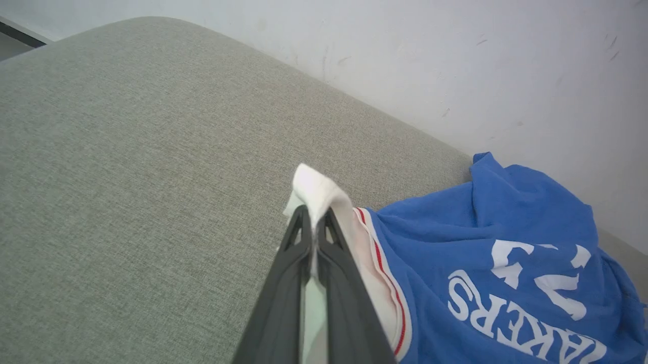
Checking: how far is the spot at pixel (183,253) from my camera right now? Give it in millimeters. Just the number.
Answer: 169
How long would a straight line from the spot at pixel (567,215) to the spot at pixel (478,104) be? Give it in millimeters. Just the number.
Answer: 266
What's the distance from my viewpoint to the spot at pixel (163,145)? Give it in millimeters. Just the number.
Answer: 215
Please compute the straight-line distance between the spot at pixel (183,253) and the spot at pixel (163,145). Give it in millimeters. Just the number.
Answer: 100
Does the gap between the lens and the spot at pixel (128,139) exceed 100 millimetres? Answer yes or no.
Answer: yes
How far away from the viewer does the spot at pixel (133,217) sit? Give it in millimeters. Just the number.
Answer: 173
